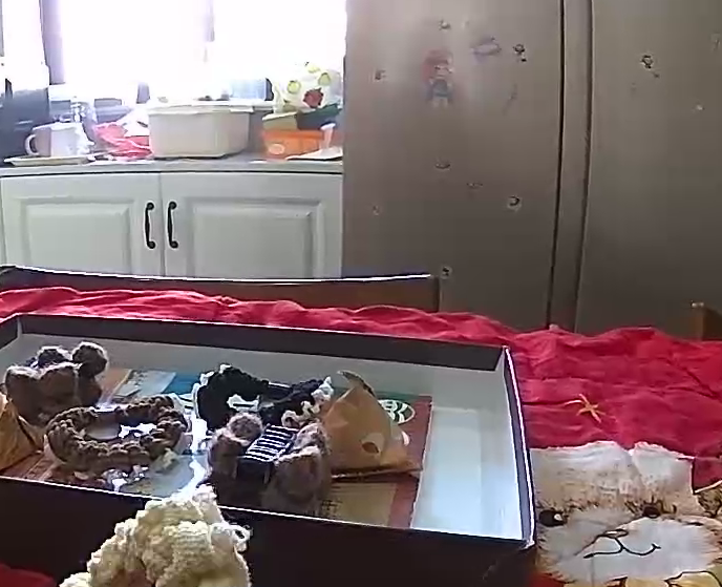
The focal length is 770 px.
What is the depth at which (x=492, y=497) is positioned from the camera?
0.335 m

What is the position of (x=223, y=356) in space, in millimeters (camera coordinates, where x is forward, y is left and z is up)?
(470, 84, -38)

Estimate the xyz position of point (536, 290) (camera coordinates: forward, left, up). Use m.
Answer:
(1.426, -0.325, 0.013)

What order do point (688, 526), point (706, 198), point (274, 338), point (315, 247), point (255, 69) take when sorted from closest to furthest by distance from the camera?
point (688, 526) → point (274, 338) → point (706, 198) → point (315, 247) → point (255, 69)

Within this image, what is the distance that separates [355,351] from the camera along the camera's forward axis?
463 millimetres

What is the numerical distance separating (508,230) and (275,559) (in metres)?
1.207

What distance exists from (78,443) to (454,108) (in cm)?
114.8

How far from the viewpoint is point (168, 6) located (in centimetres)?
218.1

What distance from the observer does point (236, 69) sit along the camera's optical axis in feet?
7.120

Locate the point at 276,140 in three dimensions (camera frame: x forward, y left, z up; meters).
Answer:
(1.940, 0.202, 0.387)

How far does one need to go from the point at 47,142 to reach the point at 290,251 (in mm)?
728

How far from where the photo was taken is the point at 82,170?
1824 millimetres

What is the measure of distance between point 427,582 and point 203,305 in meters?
0.392

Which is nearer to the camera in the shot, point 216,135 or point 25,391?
point 25,391

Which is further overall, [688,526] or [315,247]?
[315,247]

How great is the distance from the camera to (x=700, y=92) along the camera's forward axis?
4.319 feet

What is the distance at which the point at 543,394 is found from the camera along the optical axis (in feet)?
1.581

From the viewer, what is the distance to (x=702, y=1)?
1277 mm

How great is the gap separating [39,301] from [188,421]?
0.319 metres

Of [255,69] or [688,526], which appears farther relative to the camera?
[255,69]

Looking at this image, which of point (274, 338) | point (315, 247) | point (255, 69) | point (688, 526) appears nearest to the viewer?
point (688, 526)

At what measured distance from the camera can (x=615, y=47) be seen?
4.319ft

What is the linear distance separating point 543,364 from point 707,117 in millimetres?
1018
